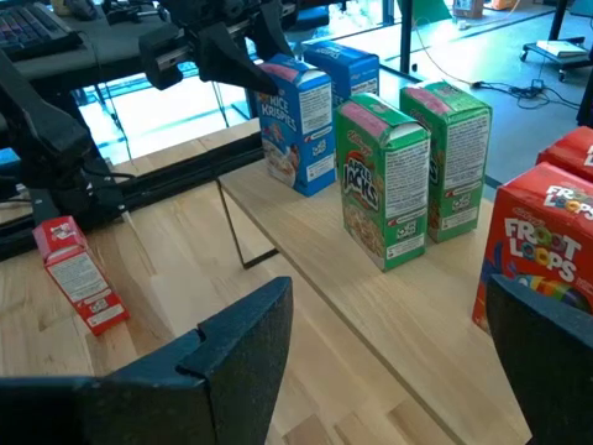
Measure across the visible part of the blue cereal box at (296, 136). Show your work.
Actual size: about 13.1 cm
Edge pixels: (291, 58), (300, 192)
Size in the image = sqrt((300 - 291)^2 + (192 - 58)^2) = 134 px
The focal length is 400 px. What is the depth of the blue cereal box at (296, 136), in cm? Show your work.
Distance = focal length * actual size / size in the image = 400 * 13.1 / 134 = 39.1 cm
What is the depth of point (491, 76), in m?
3.22
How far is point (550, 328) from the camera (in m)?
0.07
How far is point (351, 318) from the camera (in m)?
0.30
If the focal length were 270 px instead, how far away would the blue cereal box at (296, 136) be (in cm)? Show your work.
Distance = focal length * actual size / size in the image = 270 * 13.1 / 134 = 26.4 cm
